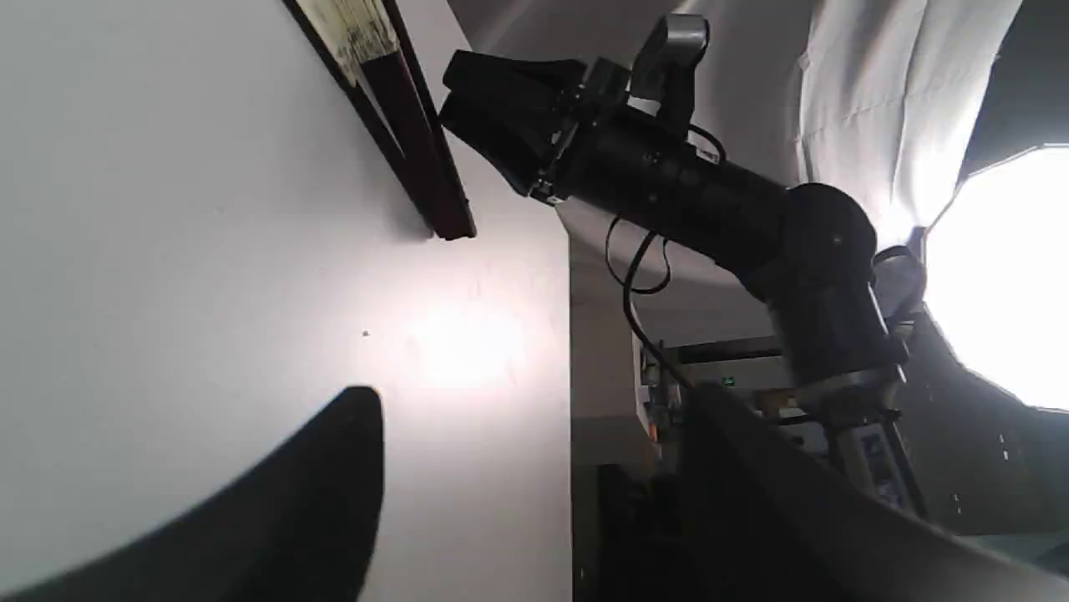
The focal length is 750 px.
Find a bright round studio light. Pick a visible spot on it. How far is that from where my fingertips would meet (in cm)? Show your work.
Where the fingertips would meet: pixel (537, 439), depth ≈ 12.2 cm
Bright round studio light: pixel (1000, 237), depth ≈ 269.1 cm
Forward = object depth - fingertip depth = 269.1 - 12.2 = 256.9 cm
Right of the fingertips ≈ 167.9 cm
Down from the fingertips ≈ -10.0 cm
Total distance = √(forward² + right² + down²) = √(256.9² + 167.9² + (-10.0)²) = 307.1 cm
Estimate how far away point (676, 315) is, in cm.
304.1
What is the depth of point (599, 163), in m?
0.43
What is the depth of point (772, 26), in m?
1.68
